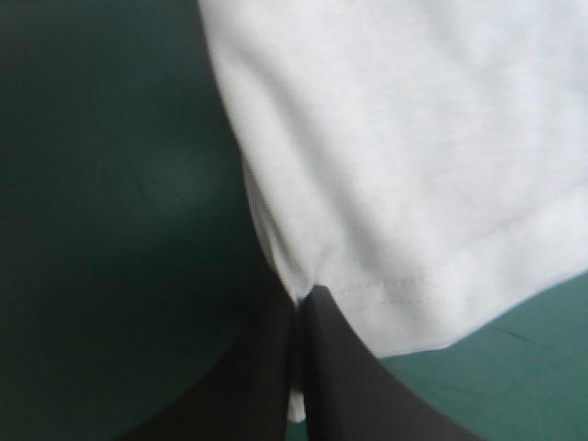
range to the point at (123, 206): 5 in
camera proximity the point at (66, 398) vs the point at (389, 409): The point at (389, 409)
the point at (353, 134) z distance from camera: 5 in
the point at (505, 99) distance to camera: 5 in
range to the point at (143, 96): 4 in
